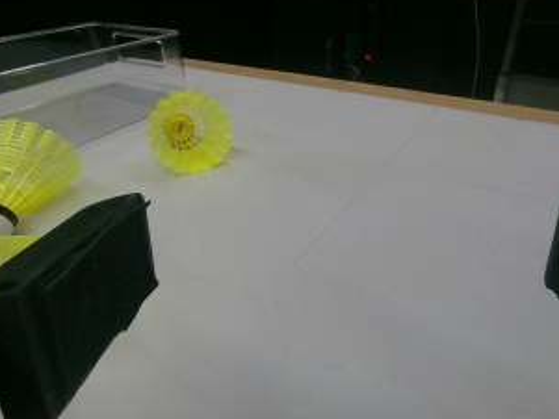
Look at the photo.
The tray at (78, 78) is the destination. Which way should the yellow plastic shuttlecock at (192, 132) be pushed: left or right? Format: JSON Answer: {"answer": "left"}
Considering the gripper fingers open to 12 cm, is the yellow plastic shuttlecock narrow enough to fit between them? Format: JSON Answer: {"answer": true}
